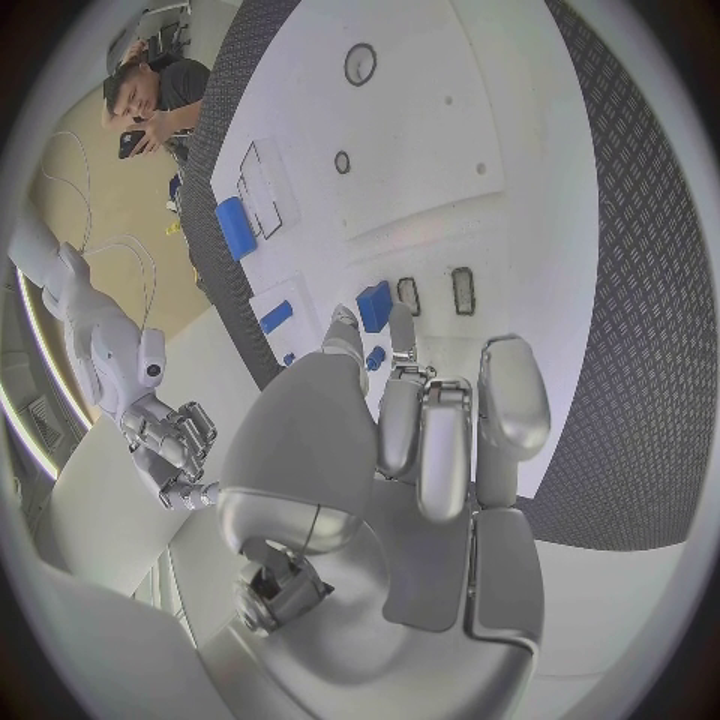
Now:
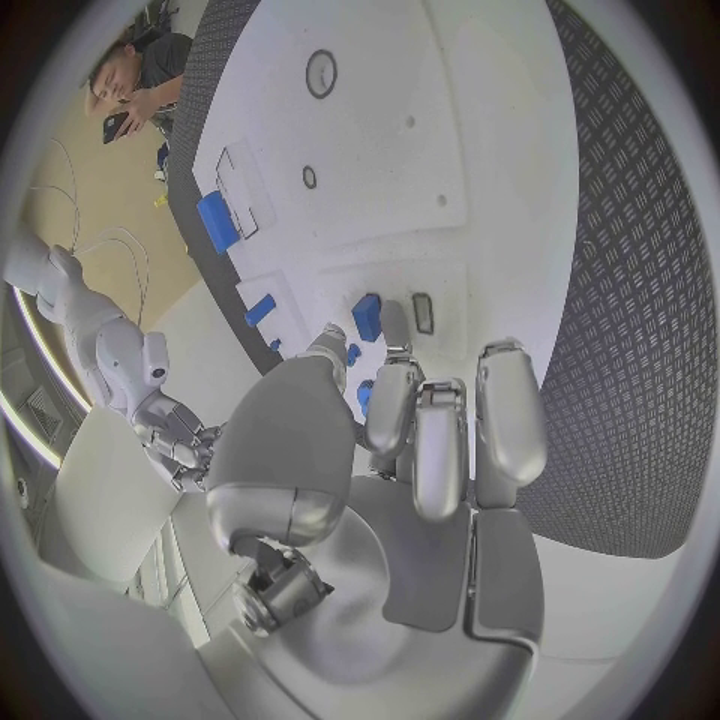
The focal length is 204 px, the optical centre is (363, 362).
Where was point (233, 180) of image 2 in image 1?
[258, 175]
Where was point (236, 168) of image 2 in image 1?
[263, 162]
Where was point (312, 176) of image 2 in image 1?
[346, 160]
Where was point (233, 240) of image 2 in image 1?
[250, 248]
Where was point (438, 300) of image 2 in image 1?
[480, 273]
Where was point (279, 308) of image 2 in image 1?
[296, 315]
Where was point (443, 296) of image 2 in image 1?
[485, 267]
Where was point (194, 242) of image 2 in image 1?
[206, 261]
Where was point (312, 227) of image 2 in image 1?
[342, 214]
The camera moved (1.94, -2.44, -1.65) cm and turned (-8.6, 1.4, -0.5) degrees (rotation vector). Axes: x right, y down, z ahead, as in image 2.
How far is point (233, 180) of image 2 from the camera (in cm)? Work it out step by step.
Same point in image 1: (258, 175)
Lens distortion: too large to triangulate
Depth by eye ~ 13.2 cm
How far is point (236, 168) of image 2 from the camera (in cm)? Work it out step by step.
Same point in image 1: (263, 162)
Lens distortion: too large to triangulate
Depth by eye ~ 11.9 cm
